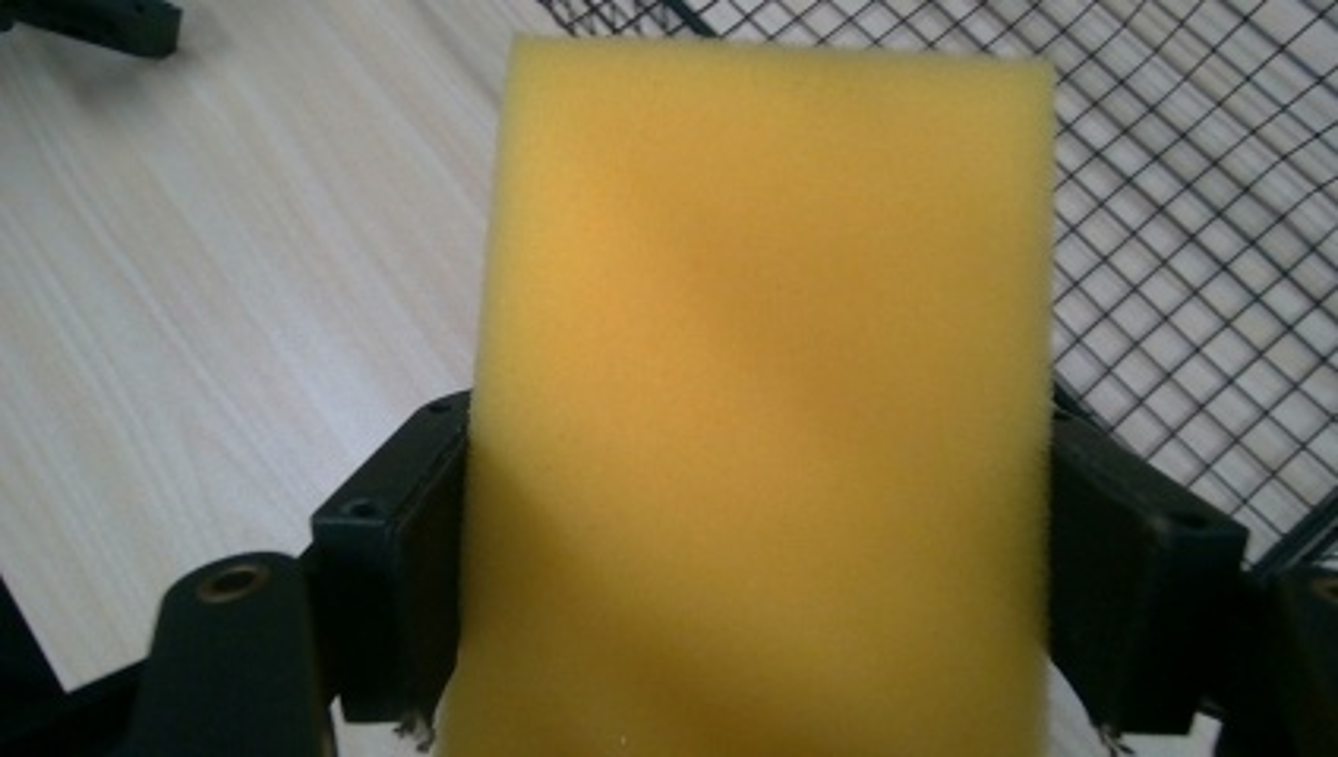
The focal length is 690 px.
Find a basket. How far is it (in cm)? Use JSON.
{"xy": [1197, 285], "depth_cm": 21.1}
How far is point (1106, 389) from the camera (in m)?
0.208
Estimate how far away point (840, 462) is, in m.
0.070
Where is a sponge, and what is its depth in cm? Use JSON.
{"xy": [765, 392], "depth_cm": 7.1}
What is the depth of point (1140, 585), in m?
0.061
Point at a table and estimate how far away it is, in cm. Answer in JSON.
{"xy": [206, 298], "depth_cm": 23.4}
